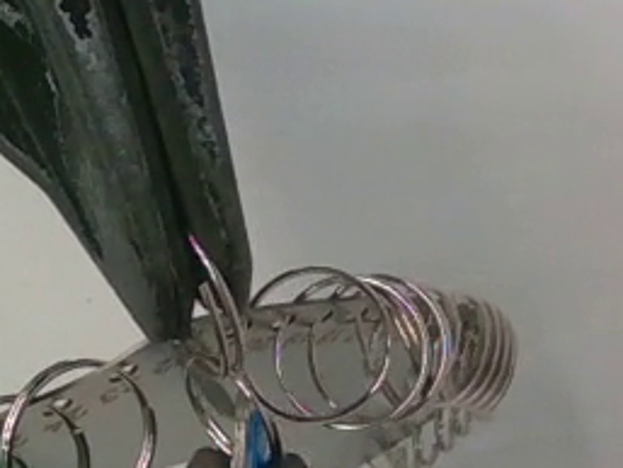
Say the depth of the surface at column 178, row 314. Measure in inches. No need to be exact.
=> 5 in
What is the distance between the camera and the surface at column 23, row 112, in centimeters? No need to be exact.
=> 14 cm
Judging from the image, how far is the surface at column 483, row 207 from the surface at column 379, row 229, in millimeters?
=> 38 mm
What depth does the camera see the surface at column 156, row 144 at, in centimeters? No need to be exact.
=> 12 cm
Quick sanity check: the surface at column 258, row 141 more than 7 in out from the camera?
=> yep
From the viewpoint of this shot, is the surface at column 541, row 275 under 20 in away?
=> yep
